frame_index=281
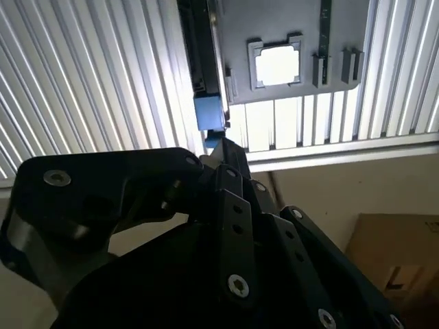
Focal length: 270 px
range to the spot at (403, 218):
1.448 m
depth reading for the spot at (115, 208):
0.073 m
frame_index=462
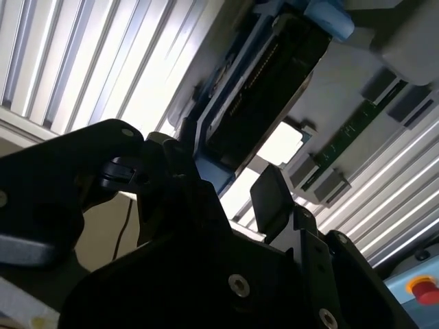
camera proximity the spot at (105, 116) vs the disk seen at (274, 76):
the disk seen at (274, 76)
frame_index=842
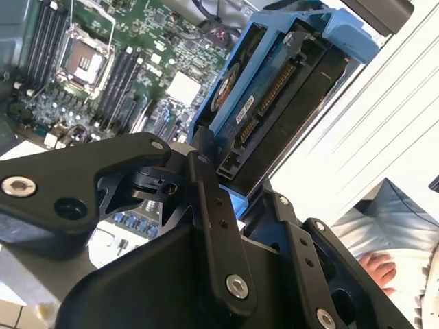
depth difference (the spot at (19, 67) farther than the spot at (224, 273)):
0.373 m
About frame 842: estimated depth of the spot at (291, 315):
0.072 m
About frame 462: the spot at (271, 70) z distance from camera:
0.105 m
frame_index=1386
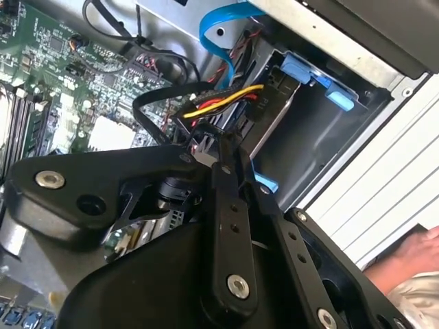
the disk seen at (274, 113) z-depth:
0.167 m
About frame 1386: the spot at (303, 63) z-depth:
0.148 m
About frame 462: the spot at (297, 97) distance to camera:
0.113 m
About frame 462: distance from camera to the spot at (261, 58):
0.108 m
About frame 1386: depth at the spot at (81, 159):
0.081 m
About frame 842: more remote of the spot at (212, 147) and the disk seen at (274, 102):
the spot at (212, 147)
